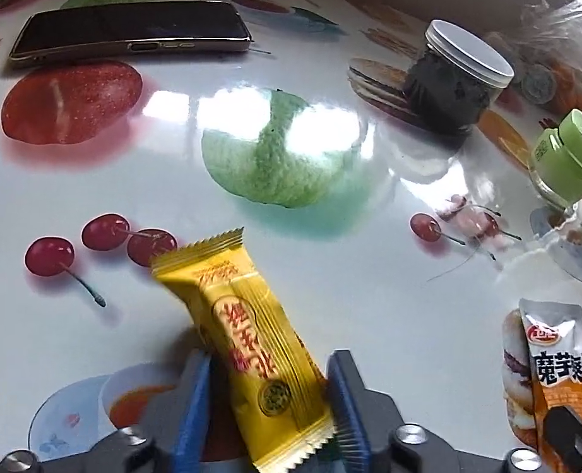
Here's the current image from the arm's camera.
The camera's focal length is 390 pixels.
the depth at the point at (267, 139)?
about 194 millimeters

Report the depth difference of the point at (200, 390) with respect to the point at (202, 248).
about -32 millimeters

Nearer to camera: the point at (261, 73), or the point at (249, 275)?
the point at (249, 275)

